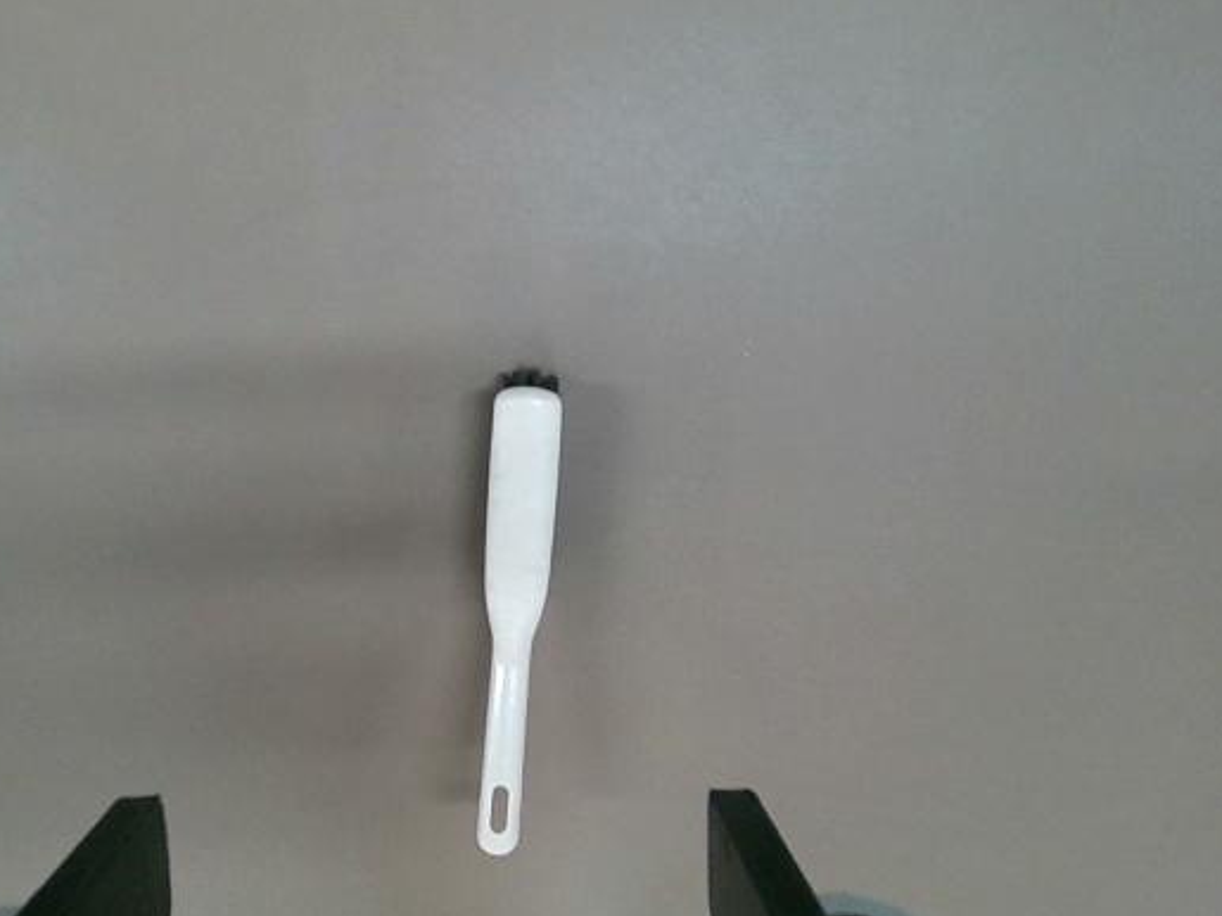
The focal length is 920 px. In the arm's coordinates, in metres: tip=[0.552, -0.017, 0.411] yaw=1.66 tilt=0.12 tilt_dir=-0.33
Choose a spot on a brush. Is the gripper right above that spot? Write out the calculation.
Brush: pixel (527, 409)
Going straight down, the gripper lands at: (504, 434)
Offset right in the image ≈ 0.012 m
Offset up in the image ≈ 0.015 m
Image right, in the arm's axes = (cos(yaw), sin(yaw)) = (cos(1.66), sin(1.66)) = (-0.089, 0.996)
Image up, in the arm's axes = (-sin(yaw), cos(yaw)) = (-0.996, -0.089)
Move = offset right × image right + offset up × image up = 0.012 × (-0.089, 0.996) + 0.015 × (-0.996, -0.089) = (-0.016, 0.011) m
Target = tip + move = (0.552, -0.017) + (-0.016, 0.011) = (0.536, -0.006) m
Distance to move = √((-0.016)² + 0.011²) = 0.019 m
Lined up (within 0.02 m)? 0.019 < 0.02, so yes
